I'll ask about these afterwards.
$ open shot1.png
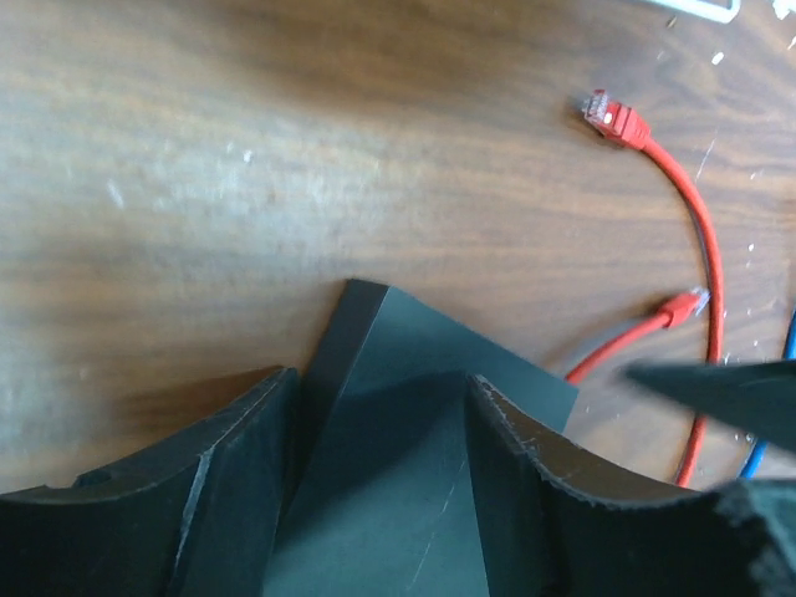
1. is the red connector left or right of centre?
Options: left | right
right
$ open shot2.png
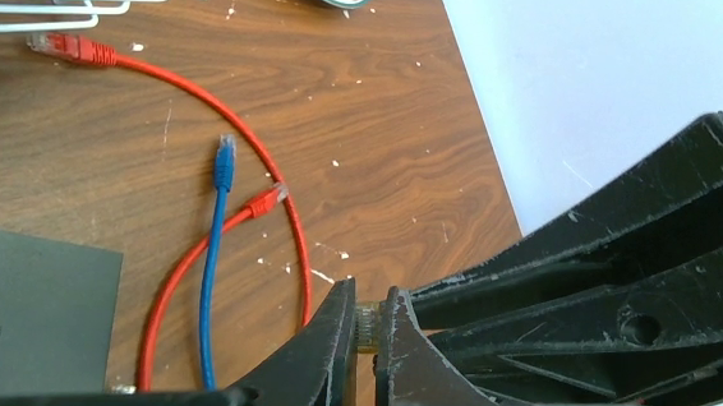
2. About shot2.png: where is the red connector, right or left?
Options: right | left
left
